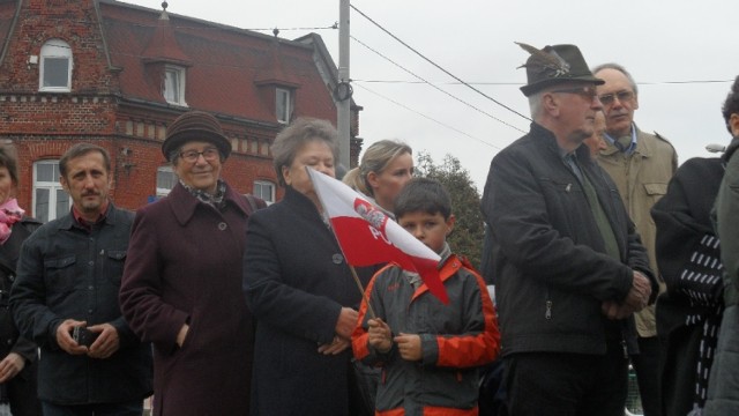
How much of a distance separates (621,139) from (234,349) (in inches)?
91.2

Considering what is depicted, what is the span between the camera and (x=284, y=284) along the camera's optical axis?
4.60m

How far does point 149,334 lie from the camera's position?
477cm

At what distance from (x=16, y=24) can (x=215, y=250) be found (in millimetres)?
24537

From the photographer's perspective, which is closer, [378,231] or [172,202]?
[378,231]

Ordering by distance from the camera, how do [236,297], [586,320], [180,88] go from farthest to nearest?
[180,88]
[236,297]
[586,320]

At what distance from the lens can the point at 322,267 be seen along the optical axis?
4.73 meters

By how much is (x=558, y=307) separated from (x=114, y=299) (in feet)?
8.20

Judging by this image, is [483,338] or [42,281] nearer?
[483,338]

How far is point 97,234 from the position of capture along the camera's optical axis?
5629mm

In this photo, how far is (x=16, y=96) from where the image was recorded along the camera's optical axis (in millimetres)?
27250

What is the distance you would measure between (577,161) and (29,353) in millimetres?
3346

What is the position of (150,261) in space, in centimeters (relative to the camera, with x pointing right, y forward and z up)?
(-103, 491, -25)

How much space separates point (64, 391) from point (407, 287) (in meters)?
2.06

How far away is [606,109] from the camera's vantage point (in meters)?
5.62

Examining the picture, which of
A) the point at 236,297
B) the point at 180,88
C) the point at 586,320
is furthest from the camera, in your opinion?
the point at 180,88

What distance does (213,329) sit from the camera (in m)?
4.88

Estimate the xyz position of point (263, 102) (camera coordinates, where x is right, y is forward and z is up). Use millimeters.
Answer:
(-3254, 32125, 3254)

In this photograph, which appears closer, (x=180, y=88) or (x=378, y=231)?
(x=378, y=231)

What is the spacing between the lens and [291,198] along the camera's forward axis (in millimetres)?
4934

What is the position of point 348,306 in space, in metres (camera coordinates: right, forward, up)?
(-0.10, 4.73, -0.45)

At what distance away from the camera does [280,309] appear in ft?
14.9

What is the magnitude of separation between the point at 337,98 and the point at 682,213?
1293 cm
